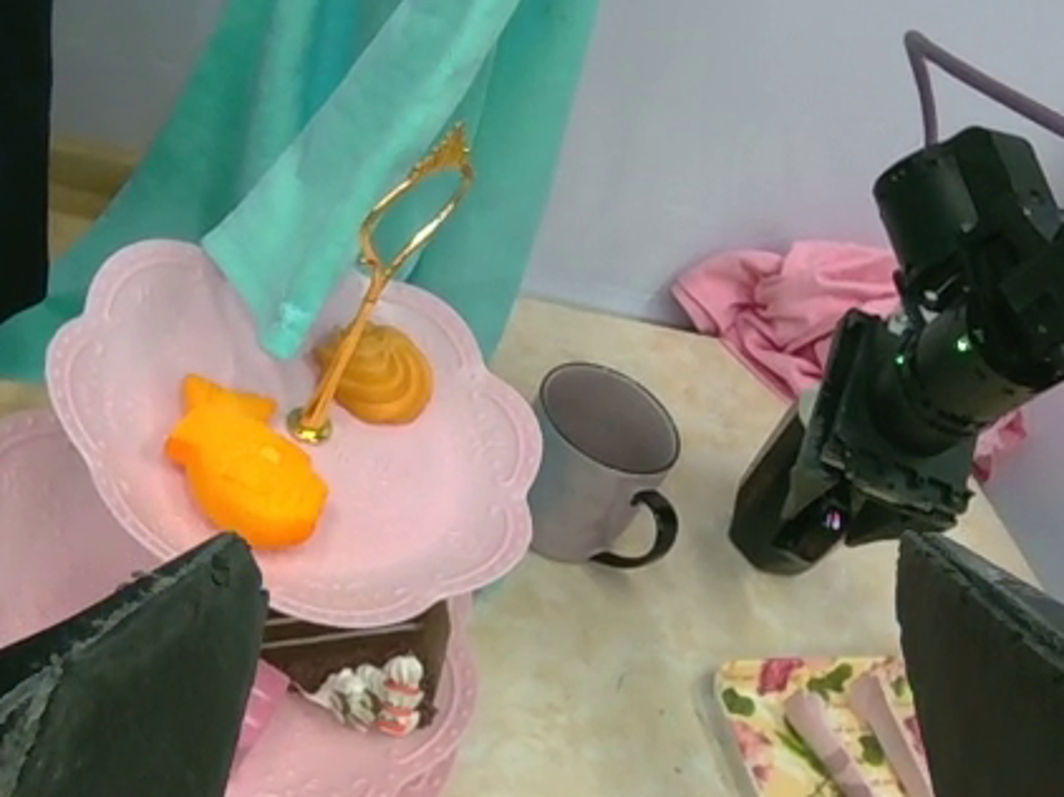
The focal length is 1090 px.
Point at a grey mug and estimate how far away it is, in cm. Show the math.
Position in the image: (608, 424)
Edge pixels: (602, 563), (608, 369)
Size in the image = √((608 - 602)² + (563 - 369)²) = 194 px
Physical size ≈ 11.6 cm
Distance from the camera = focal length · physical size / size in the image = 1090 · 11.6 / 194 = 65.2 cm
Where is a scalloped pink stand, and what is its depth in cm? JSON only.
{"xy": [422, 533], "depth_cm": 33.5}
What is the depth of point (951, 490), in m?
0.560
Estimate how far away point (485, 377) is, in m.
0.391
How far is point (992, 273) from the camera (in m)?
0.473
